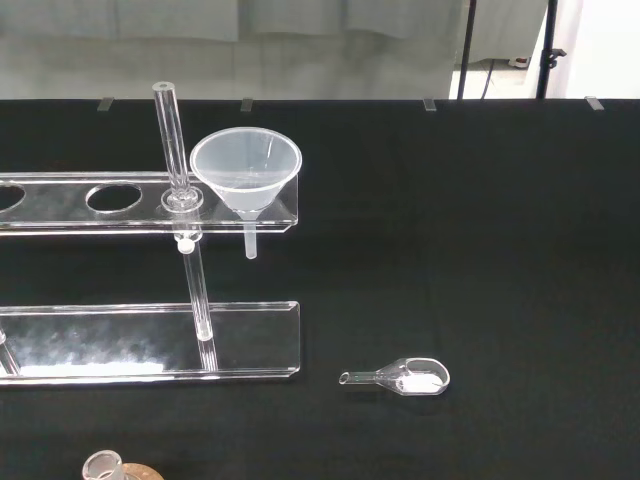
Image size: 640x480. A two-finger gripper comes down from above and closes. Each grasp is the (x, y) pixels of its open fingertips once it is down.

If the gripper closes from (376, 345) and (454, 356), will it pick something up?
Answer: No

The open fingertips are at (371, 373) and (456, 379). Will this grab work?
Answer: Yes

